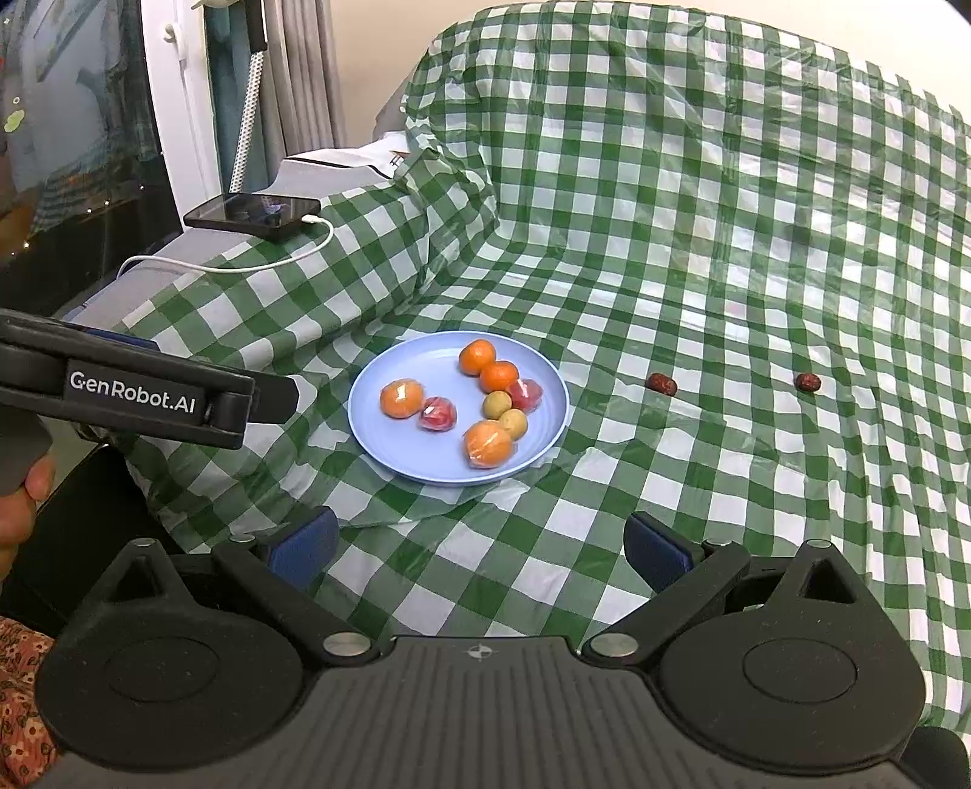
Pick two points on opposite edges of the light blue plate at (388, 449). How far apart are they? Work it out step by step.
True size ≈ 19.7 cm
Edges: (347, 408), (568, 408)
Apparent size = 568 − 347 = 221 px
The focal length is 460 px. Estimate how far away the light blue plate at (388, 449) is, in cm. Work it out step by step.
Depth = focal length × true size / apparent size = 460 × 19.7 / 221 = 41.0 cm
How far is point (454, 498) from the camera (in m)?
0.349
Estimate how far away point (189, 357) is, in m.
0.306
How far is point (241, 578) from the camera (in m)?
0.071
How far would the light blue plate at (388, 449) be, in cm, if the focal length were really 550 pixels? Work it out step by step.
Depth = focal length × true size / apparent size = 550 × 19.7 / 221 = 49.0 cm
